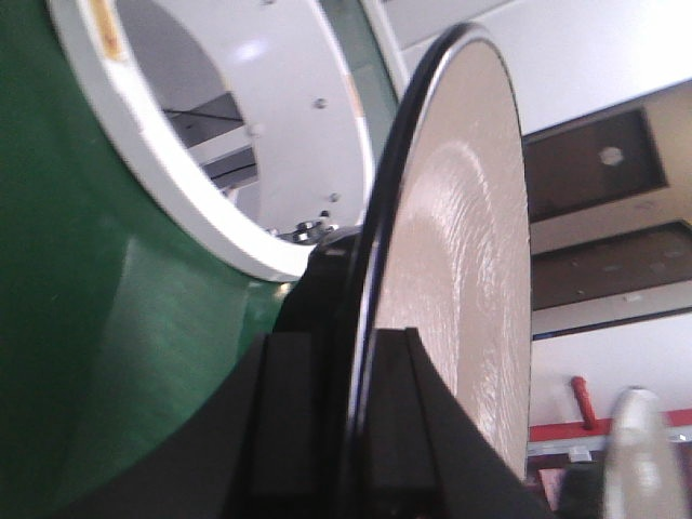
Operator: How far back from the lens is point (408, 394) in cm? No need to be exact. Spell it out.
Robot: nine centimetres
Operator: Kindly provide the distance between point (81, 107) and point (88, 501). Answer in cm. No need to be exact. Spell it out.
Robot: forty-five centimetres
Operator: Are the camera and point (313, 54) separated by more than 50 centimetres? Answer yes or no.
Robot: yes
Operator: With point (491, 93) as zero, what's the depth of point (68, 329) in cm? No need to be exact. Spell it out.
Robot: nineteen centimetres
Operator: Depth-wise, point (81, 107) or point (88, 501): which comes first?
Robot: point (88, 501)
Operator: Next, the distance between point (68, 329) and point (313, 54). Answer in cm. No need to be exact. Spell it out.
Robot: sixty-six centimetres
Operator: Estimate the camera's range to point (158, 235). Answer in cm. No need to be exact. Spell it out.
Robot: fifty centimetres
